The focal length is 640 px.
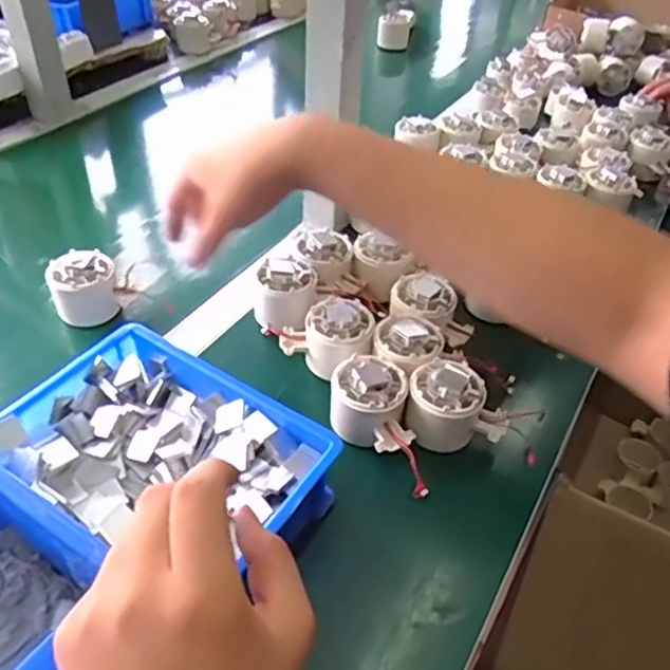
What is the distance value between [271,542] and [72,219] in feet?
2.737

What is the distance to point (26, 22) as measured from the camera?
29.72 inches

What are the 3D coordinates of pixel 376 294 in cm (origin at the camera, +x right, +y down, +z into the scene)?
(3.9, -3.8, 60.6)

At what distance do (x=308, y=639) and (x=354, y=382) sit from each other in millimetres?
219

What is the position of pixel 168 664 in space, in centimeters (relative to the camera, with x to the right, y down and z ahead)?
(-6.3, 12.4, 24.2)

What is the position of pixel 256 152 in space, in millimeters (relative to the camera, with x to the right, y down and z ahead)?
(-52, -121, 428)

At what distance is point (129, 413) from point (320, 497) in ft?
0.478

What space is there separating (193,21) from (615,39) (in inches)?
27.03

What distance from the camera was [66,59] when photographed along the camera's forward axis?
2.858 feet

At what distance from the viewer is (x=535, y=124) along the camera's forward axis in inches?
35.65

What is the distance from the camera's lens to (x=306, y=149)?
41.8 cm

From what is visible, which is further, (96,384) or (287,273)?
(287,273)

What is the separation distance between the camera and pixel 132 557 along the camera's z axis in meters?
0.260

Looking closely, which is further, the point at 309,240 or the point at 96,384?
the point at 309,240

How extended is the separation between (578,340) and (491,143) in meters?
0.458

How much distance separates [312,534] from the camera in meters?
0.440

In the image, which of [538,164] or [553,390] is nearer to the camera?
[553,390]

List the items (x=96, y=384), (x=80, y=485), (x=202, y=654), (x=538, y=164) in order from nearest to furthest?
(x=202, y=654) < (x=80, y=485) < (x=96, y=384) < (x=538, y=164)

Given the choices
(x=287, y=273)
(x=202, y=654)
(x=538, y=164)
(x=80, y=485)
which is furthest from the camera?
(x=538, y=164)

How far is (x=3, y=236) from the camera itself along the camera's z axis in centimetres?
92.2

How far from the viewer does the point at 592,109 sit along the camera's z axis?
878 millimetres

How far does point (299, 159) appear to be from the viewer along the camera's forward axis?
424mm

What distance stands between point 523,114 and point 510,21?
1898 mm
